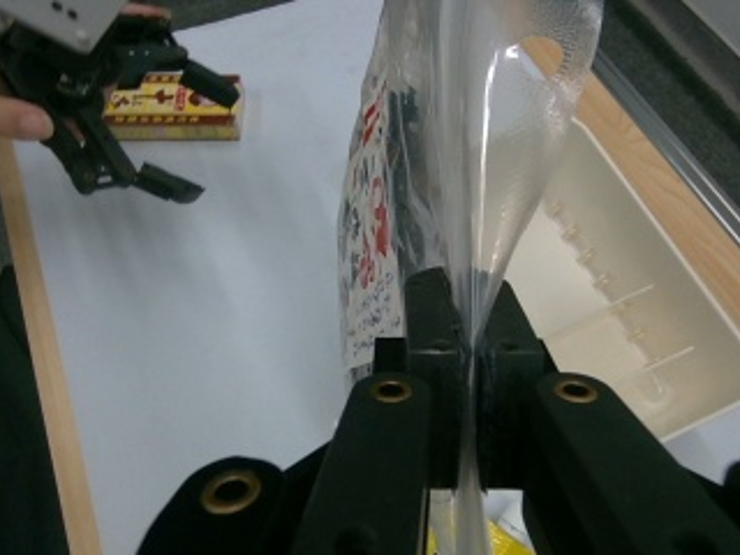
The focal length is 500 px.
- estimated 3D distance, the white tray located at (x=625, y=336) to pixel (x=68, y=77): 422 millimeters
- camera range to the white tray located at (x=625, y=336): 383 millimeters
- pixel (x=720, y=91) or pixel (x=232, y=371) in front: pixel (x=232, y=371)
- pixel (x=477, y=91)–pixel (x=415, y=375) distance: 54 millimeters
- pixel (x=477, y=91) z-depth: 93 millimeters
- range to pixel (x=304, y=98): 498 millimeters
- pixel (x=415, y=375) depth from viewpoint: 81 millimeters
